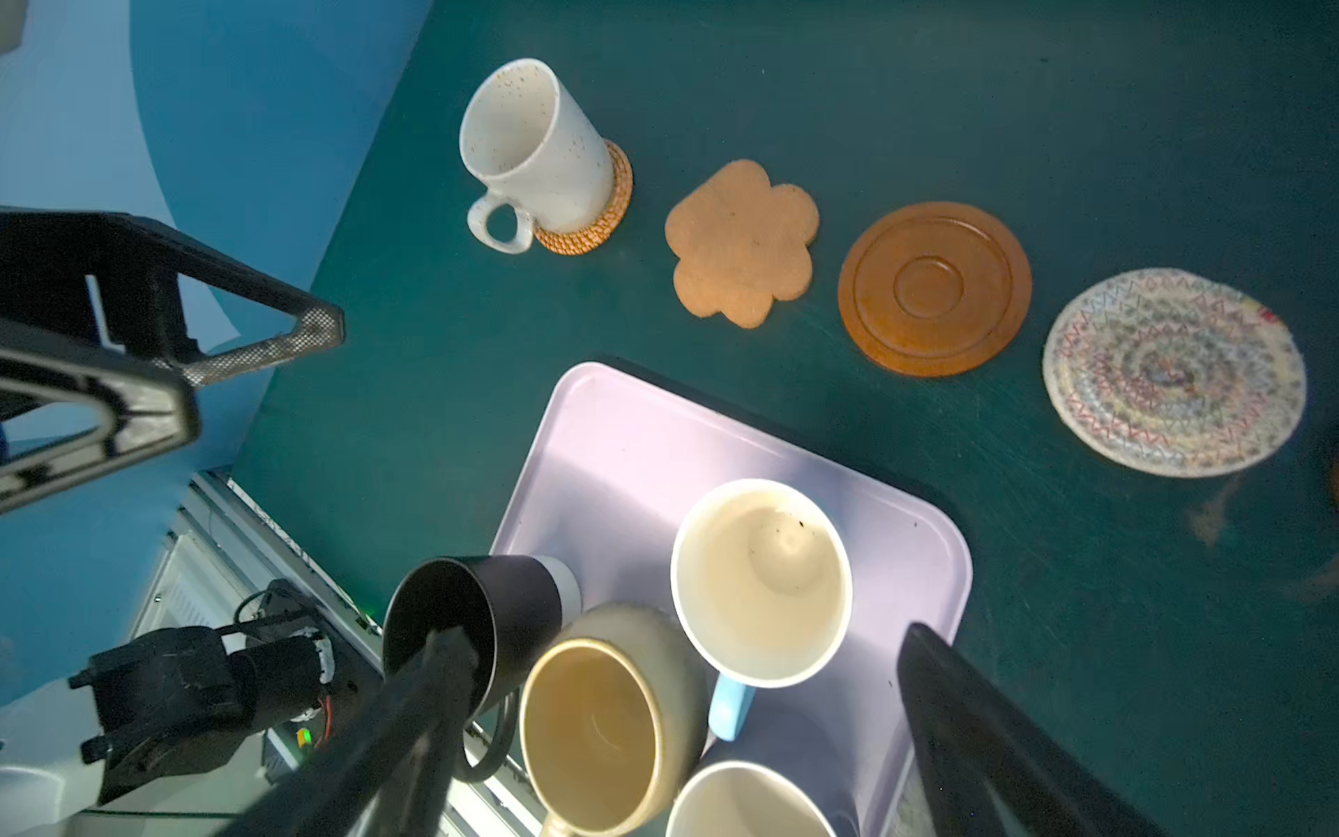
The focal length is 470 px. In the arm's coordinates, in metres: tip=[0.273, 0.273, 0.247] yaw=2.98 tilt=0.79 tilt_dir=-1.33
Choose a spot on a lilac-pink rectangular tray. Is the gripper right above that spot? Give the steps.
Lilac-pink rectangular tray: at (630, 451)
Where the gripper would land: (800, 557)
Gap right in the image ≈ -0.124 m
Gap up in the image ≈ 0.070 m
Image right, in the arm's axes = (cos(yaw), sin(yaw)) = (cos(2.98), sin(2.98)) = (-0.987, 0.161)
Image up, in the arm's axes = (-sin(yaw), cos(yaw)) = (-0.161, -0.987)
Move = gap right × image right + gap up × image up = -0.124 × (-0.987, 0.161) + 0.070 × (-0.161, -0.987) = (0.111, -0.089) m
New position = tip + move = (0.273, 0.273) + (0.111, -0.089) = (0.384, 0.184) m
Distance to move = √(0.111² + (-0.089)²) = 0.142 m
Lined up (within 0.02 m)? 0.142 ≥ 0.02, so no
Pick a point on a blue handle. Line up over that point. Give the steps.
Blue handle: at (732, 699)
Where the gripper would land: (800, 557)
Gap right in the image ≈ -0.025 m
Gap up in the image ≈ -0.052 m
Image right, in the arm's axes = (cos(yaw), sin(yaw)) = (cos(2.98), sin(2.98)) = (-0.987, 0.161)
Image up, in the arm's axes = (-sin(yaw), cos(yaw)) = (-0.161, -0.987)
Move = gap right × image right + gap up × image up = -0.025 × (-0.987, 0.161) + (-0.052) × (-0.161, -0.987) = (0.033, 0.047) m
New position = tip + move = (0.273, 0.273) + (0.033, 0.047) = (0.306, 0.320) m
Distance to move = √(0.033² + 0.047²) = 0.057 m
Lined up to begin with (within 0.02 m)? 0.057 ≥ 0.02, so no
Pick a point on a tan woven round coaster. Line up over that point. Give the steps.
Tan woven round coaster: at (579, 242)
Where the gripper would land: (800, 557)
Gap right in the image ≈ -0.174 m
Gap up in the image ≈ 0.245 m
Image right, in the arm's axes = (cos(yaw), sin(yaw)) = (cos(2.98), sin(2.98)) = (-0.987, 0.161)
Image up, in the arm's axes = (-sin(yaw), cos(yaw)) = (-0.161, -0.987)
Move = gap right × image right + gap up × image up = -0.174 × (-0.987, 0.161) + 0.245 × (-0.161, -0.987) = (0.132, -0.270) m
New position = tip + move = (0.273, 0.273) + (0.132, -0.270) = (0.405, 0.003) m
Distance to move = √(0.132² + (-0.270)²) = 0.301 m
Lined up to begin with (within 0.02 m)? 0.301 ≥ 0.02, so no
